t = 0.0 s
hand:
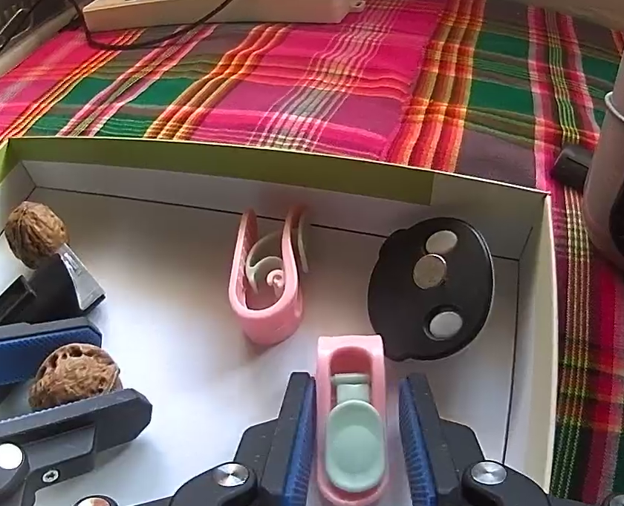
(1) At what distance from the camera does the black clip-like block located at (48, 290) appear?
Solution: 141 mm
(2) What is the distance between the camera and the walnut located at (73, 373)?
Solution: 117 mm
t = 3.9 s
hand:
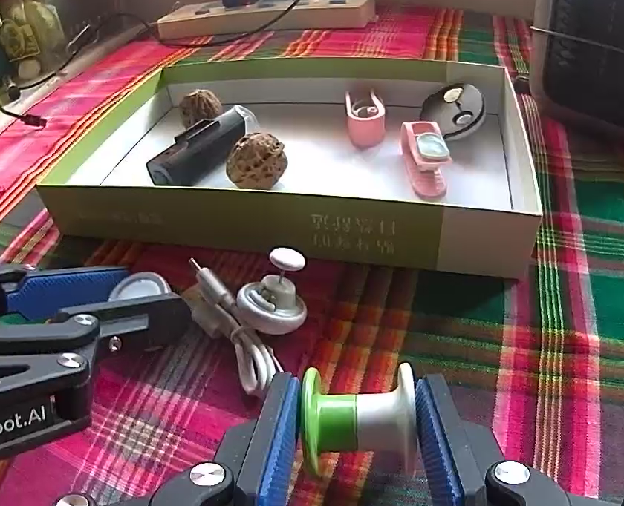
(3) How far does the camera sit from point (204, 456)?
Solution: 139 mm
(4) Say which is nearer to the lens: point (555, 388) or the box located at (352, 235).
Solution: point (555, 388)
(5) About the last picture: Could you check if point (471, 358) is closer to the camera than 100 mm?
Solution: no
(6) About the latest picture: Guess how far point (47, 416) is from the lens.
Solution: 89 mm
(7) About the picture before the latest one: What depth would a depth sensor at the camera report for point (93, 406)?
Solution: 109 mm
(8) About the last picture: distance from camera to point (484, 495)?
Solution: 66 mm
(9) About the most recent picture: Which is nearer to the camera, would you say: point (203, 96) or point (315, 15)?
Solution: point (203, 96)
